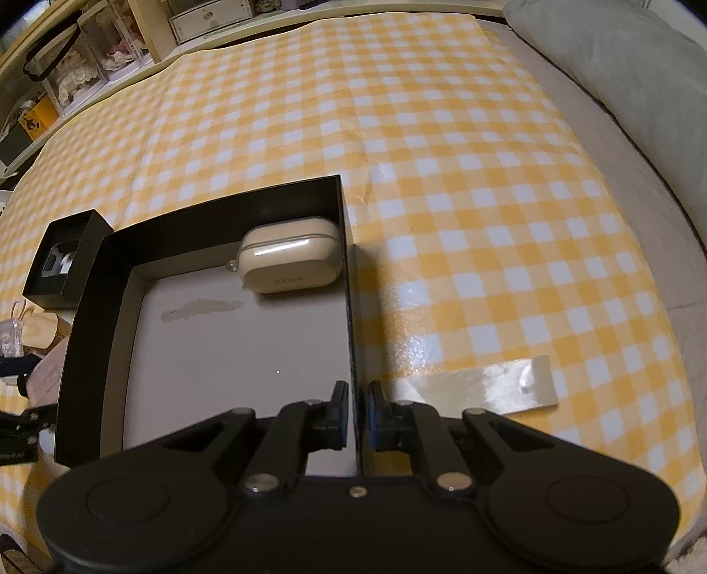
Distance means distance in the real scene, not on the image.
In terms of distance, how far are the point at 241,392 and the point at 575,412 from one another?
0.713 feet

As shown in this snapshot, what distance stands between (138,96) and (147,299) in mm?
447

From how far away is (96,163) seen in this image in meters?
0.33

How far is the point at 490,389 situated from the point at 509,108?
1.005 ft

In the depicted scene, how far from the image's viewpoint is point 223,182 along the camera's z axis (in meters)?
0.29

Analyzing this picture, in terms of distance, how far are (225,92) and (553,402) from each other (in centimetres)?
49.6

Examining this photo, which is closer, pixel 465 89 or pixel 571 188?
pixel 571 188

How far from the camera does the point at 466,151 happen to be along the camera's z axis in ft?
0.88

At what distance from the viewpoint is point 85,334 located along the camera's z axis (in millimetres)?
170

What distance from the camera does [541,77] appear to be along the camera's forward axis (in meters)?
0.33

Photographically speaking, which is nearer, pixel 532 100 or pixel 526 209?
pixel 526 209

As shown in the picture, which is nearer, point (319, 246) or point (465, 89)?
point (319, 246)

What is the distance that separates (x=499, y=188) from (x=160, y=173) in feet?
1.16

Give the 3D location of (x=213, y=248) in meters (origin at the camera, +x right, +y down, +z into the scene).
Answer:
(-0.111, -0.044, 0.226)

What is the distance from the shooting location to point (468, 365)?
19.4 cm

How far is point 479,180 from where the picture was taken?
0.25 meters

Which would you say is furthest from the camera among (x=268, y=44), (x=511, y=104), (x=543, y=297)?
(x=268, y=44)

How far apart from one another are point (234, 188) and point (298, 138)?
0.265 feet

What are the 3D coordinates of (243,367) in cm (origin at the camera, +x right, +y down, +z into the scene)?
(-7.9, 4.0, 20.8)

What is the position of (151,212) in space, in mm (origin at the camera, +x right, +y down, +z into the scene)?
(-220, -100, 284)

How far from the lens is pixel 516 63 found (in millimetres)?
333

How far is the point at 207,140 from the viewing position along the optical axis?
1.034 feet

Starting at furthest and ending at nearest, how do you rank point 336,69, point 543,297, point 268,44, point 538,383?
point 268,44
point 336,69
point 543,297
point 538,383
